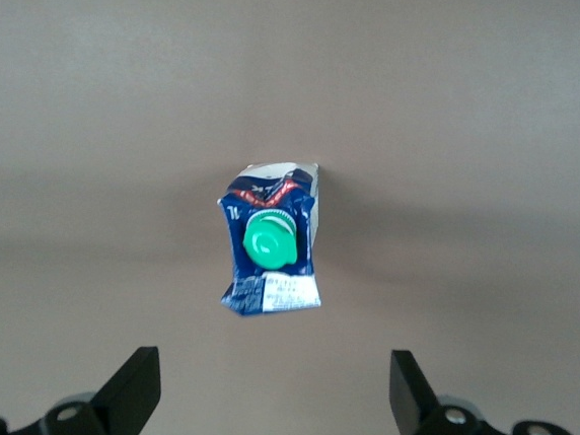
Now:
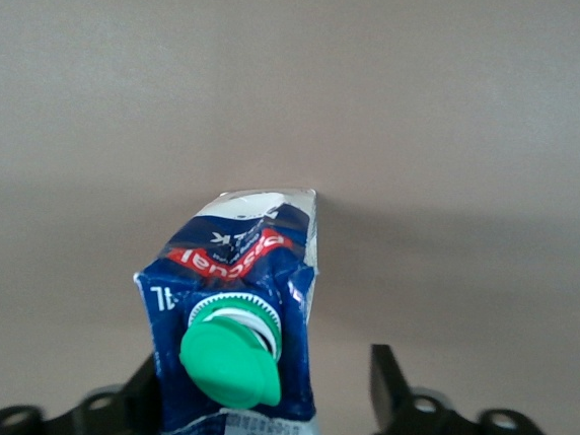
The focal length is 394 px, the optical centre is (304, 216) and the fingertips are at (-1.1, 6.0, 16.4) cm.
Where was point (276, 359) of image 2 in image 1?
[294, 241]
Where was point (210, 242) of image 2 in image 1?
[254, 188]
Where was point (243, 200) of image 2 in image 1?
[269, 167]
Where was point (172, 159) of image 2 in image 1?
[213, 139]
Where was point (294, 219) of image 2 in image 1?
[303, 177]
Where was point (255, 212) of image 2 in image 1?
[277, 174]
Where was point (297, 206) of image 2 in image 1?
[305, 170]
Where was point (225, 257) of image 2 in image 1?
[262, 197]
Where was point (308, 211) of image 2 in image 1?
[312, 174]
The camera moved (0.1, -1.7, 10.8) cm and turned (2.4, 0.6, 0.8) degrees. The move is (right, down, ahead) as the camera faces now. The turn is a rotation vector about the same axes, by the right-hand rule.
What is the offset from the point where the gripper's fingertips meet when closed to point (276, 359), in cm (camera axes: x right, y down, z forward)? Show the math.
Match in image 1: (294, 241)
Lens distortion: small
Without the rotation = (294, 241) rotated by (-2.4, -0.6, -0.8) degrees = (290, 258)
Shift in y = 258 − 359 = -101 px
Pixels from centre = 258 − 216 = 42 px
Depth = (focal length × move down − pixels from centre × move ahead) / shift = (394 × (-1.7) − 42 × 10.8) / (-101) = (-669.8 − 453.6) / (-101) = -1123.4 / (-101) = 11.1 cm
Right of the camera = (x − centre x) × depth / focal length = (276 − 304) × 11.1 / 394 = -0.8 cm
Down from the camera = (y − centre y) × depth / focal length = (359 − 216) × 11.1 / 394 = 4.0 cm
From the fingertips = (right, down, depth) − fingertips = (-0.8, 4.0, 11.1) − (-1.1, 6.0, 16.4) = (0.3, -2.0, -5.3) cm
Is that point where the fingertips would close? no
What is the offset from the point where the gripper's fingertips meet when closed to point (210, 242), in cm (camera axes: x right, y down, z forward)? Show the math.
Match in image 1: (254, 188)
Lens distortion: small
Without the rotation = (254, 188) rotated by (-2.4, -0.6, -0.8) degrees = (250, 205)
Shift in x = 250 − 210 = 40 px
Pixels from centre = 250 − 304 = -54 px
Depth = (focal length × move right − pixels from centre × move ahead) / shift = (394 × 0.1 − (-54) × 10.8) / 40 = (39.4 − (-583.2)) / 40 = 622.6 / 40 = 15.6 cm
Right of the camera = (x − centre x) × depth / focal length = (210 − 304) × 15.6 / 394 = -3.7 cm
Down from the camera = (y − centre y) × depth / focal length = (242 − 216) × 15.6 / 394 = 1.0 cm
From the fingertips = (right, down, depth) − fingertips = (-3.7, 1.0, 15.6) − (-1.1, 6.0, 16.4) = (-2.6, -5.0, -0.8) cm
Is that point where the fingertips would close? no
